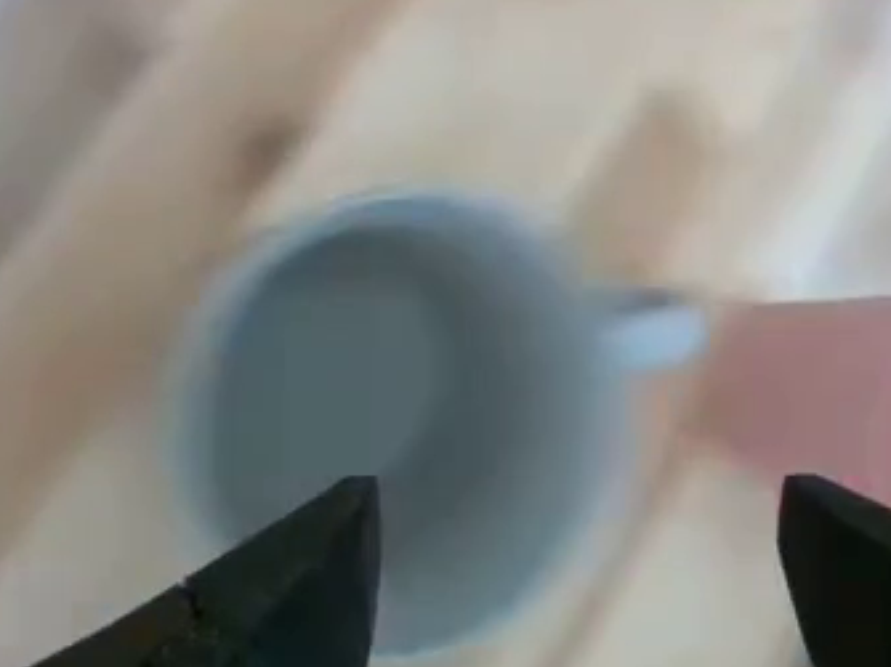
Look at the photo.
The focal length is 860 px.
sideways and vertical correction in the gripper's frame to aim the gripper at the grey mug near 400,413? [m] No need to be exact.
0.04 m to the left, 0.05 m down.

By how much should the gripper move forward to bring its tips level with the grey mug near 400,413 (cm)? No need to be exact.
Around 15 cm.

